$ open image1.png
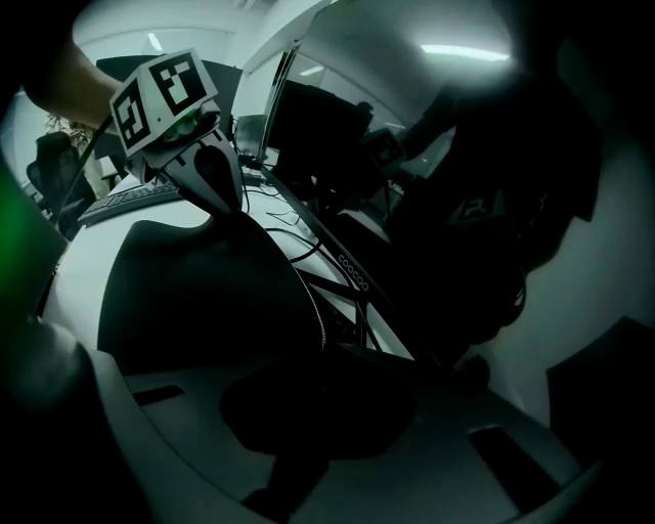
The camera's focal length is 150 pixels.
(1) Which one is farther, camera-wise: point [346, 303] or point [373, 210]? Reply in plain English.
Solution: Comparing point [346, 303] with point [373, 210], the object at greater depth is point [346, 303].
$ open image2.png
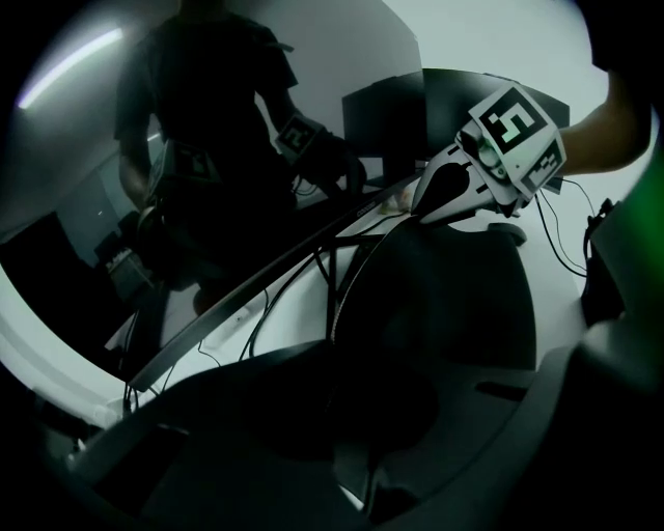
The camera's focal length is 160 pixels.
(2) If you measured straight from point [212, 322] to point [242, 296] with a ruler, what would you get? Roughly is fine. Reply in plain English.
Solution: In the real scene, point [212, 322] and point [242, 296] are separated by 3 centimeters, point to point.
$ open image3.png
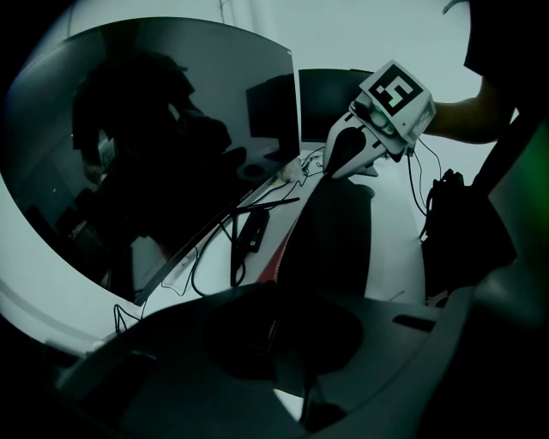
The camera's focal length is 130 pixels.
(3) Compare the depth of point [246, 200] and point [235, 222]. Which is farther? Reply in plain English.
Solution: In this photo, of point [246, 200] and point [235, 222], the more distant one is point [246, 200].
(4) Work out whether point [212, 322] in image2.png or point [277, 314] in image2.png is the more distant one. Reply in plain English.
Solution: Of point [212, 322] in image2.png and point [277, 314] in image2.png, the more distant from the viewpoint is point [277, 314] in image2.png.
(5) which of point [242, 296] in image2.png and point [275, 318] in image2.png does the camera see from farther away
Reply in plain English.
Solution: Comparing how far point [242, 296] in image2.png and point [275, 318] in image2.png are from the camera, the farther is point [275, 318] in image2.png.
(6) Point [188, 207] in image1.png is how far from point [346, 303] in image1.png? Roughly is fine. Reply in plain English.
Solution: Taking depth into account, point [346, 303] in image1.png and point [188, 207] in image1.png are 43 centimeters apart.
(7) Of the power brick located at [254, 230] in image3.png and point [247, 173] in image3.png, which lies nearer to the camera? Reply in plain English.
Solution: Comparing how far the power brick located at [254, 230] in image3.png and point [247, 173] in image3.png are from the camera, the nearer is point [247, 173] in image3.png.
